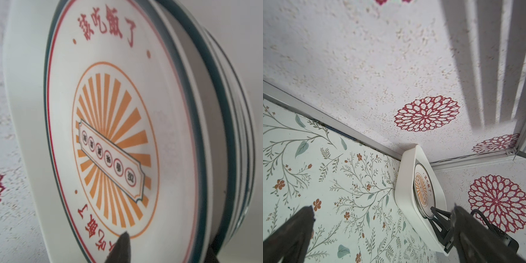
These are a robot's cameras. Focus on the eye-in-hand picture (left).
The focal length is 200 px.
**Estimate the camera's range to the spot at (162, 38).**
0.078 meters

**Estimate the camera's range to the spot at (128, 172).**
0.121 meters

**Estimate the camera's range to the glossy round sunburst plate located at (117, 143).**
0.127 meters

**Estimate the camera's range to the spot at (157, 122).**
0.092 meters

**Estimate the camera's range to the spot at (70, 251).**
0.215 meters

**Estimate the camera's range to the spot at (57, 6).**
0.140 meters

